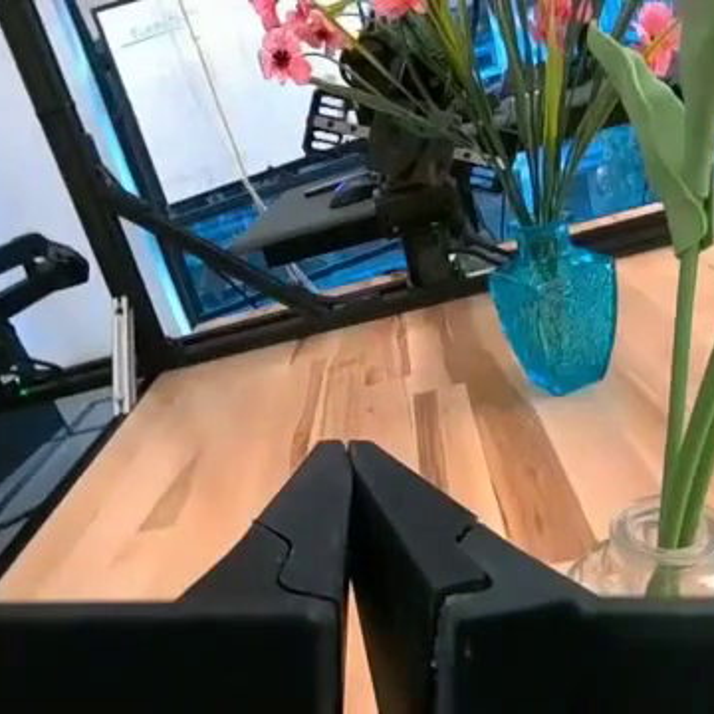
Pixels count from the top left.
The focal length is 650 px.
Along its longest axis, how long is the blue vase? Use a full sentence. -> A ruler laid along the blue vase would read about 12.3 centimeters.
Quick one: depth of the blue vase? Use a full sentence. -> The scene depth at the blue vase is 44.4 centimeters.
